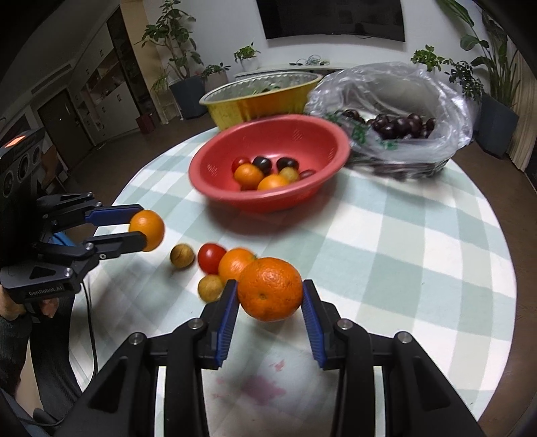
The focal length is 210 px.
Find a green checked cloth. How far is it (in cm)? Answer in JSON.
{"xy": [403, 269], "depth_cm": 16.2}
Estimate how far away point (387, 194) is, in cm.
22.3
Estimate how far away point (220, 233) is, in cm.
23.2
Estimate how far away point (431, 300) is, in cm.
13.6
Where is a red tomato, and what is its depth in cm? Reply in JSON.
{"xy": [211, 258], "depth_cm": 18.0}
